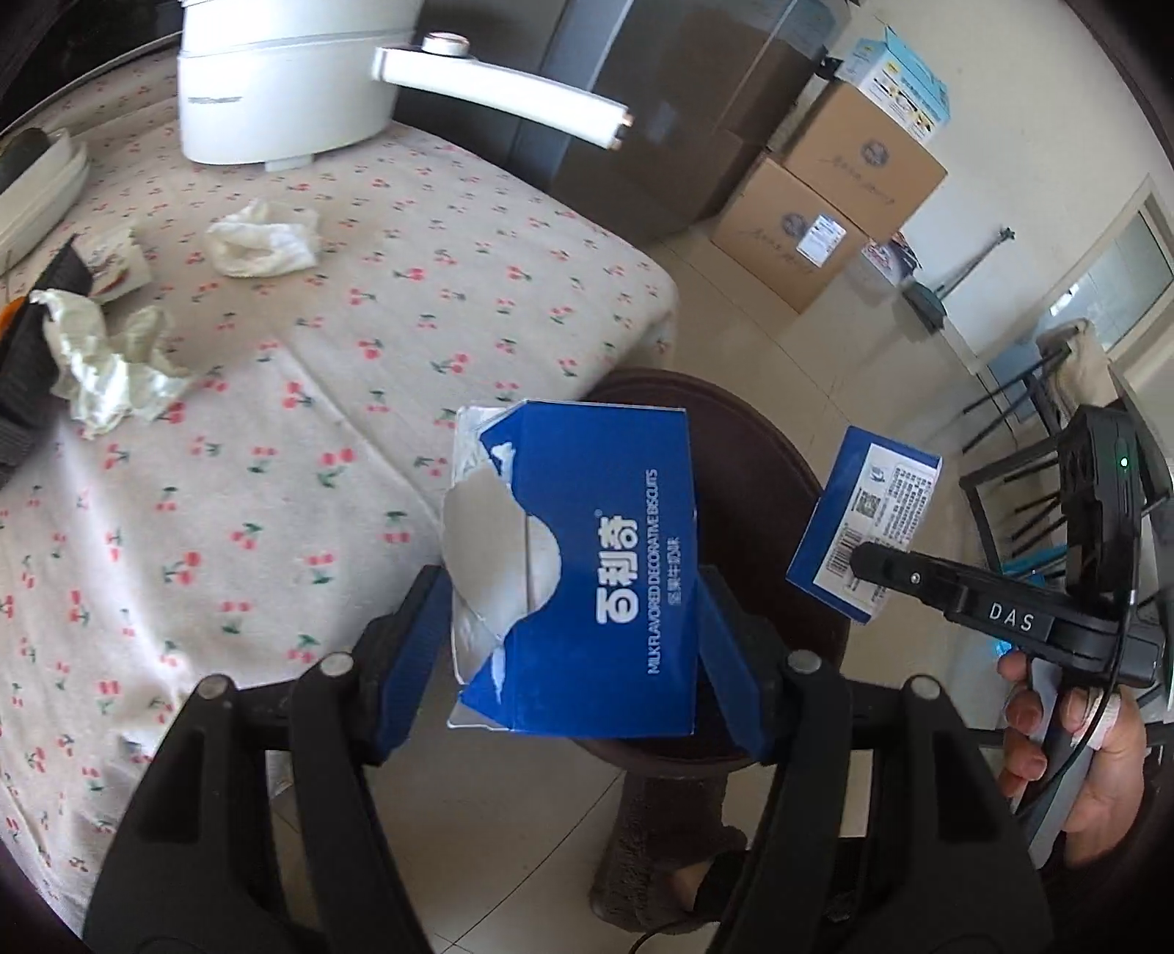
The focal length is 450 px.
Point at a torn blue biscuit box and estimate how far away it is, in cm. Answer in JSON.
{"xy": [569, 541], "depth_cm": 11.5}
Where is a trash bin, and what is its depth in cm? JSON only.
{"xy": [756, 488], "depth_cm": 34.3}
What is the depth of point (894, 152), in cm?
64.3
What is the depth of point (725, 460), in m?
0.349
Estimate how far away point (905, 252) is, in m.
1.599
